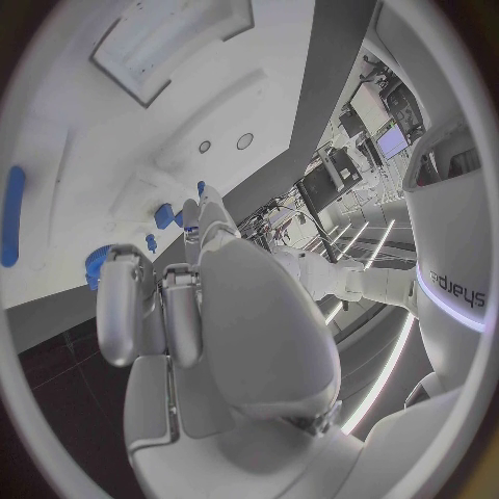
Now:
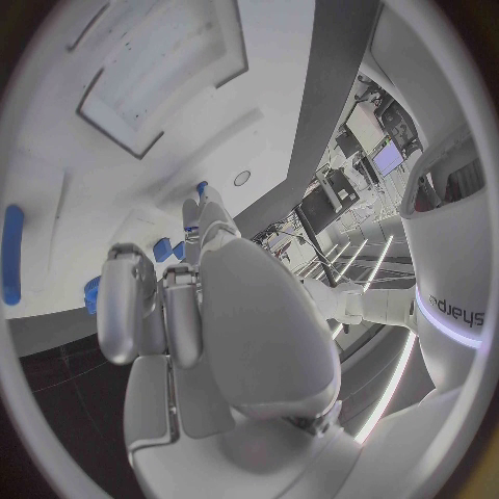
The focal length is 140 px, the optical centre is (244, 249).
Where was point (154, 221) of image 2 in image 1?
[156, 184]
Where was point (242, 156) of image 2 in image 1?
[246, 117]
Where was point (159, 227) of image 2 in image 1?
[161, 190]
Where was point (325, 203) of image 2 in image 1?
[327, 181]
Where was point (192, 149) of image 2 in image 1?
[197, 105]
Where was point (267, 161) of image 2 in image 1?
[270, 126]
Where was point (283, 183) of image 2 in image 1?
[285, 153]
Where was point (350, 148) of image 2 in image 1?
[354, 127]
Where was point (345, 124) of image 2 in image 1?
[349, 103]
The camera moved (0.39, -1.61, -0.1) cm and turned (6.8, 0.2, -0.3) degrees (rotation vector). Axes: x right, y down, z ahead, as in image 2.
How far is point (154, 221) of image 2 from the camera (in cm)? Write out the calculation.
Same point in image 1: (156, 184)
Lens distortion: too large to triangulate
Depth ≈ 12.7 cm
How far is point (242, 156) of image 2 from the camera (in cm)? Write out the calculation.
Same point in image 1: (246, 117)
Lens distortion: too large to triangulate
Depth ≈ 12.7 cm
